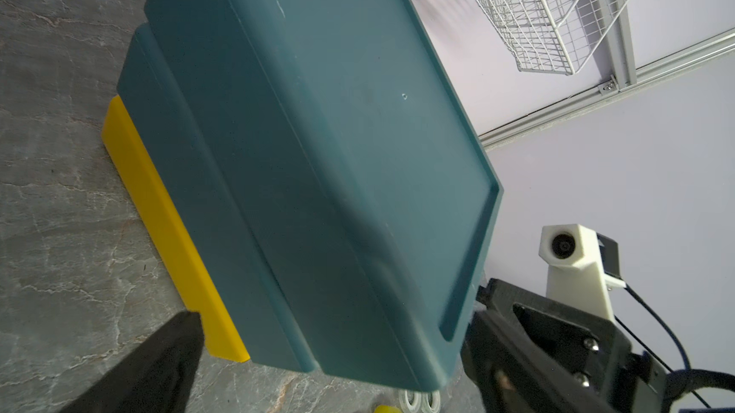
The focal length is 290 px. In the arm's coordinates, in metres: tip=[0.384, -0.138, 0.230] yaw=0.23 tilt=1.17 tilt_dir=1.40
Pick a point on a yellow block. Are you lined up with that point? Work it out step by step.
Yellow block: at (121, 138)
Where the gripper would land, going straight down: (149, 339)
Error right in the picture: about -0.069 m
Error up in the picture: about 0.120 m
Picture right, in the arm's axes = (cos(yaw), sin(yaw)) = (cos(0.23), sin(0.23)) = (0.974, 0.228)
Picture up, in the arm's axes = (-sin(yaw), cos(yaw)) = (-0.228, 0.974)
Move = error right * picture right + error up * picture up = -0.069 * (0.974, 0.228) + 0.120 * (-0.228, 0.974) = (-0.095, 0.101) m
Goal = tip + move = (0.384, -0.138) + (-0.095, 0.101) = (0.289, -0.037) m
Length of the move = sqrt((-0.095)^2 + 0.101^2) = 0.139 m
Lined up (within 0.02 m)? 0.139 >= 0.02, so no
